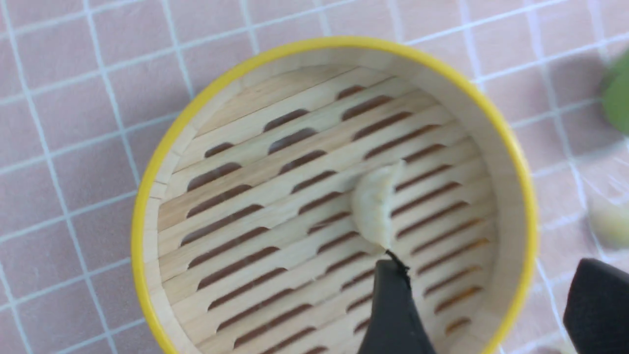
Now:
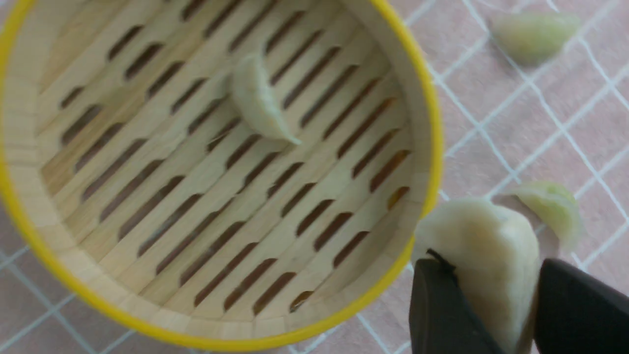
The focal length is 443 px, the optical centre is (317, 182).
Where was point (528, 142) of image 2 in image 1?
hidden
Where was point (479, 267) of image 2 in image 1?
out of view
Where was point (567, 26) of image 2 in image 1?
out of view
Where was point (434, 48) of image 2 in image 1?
hidden
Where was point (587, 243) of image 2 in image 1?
out of view
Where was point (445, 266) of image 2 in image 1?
on the gripper
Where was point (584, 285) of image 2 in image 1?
on the gripper
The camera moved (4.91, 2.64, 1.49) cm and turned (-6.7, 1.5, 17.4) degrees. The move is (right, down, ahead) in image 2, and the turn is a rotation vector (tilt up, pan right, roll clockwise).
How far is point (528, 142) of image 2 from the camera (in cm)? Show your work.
Same point in image 1: hidden, so can't triangulate
Depth: about 32.0 cm
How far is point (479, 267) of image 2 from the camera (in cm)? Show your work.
Same point in image 1: out of view, so can't triangulate
Depth: about 10.1 cm
